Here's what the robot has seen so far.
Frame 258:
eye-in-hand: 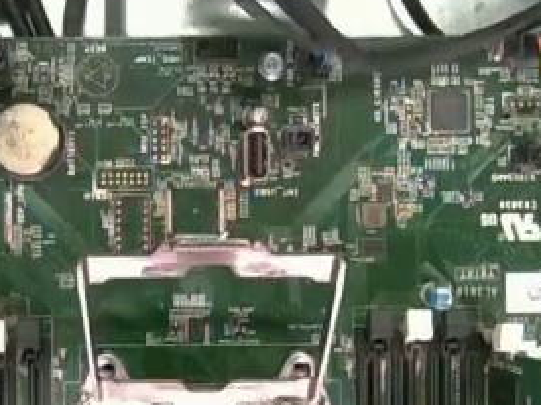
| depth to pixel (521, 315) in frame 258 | 0.236 m |
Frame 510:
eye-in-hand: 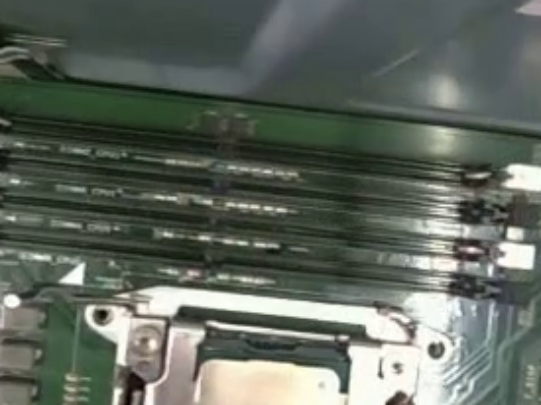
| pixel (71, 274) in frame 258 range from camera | 0.219 m |
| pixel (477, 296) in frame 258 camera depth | 0.234 m |
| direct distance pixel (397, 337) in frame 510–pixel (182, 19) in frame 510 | 0.116 m |
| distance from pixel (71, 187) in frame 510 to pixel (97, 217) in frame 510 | 0.011 m |
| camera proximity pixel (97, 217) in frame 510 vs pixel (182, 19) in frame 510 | pixel (182, 19) in frame 510 |
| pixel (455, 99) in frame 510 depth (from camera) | 0.191 m |
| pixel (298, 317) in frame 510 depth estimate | 0.217 m |
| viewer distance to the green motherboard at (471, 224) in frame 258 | 0.235 m |
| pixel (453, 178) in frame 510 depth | 0.225 m |
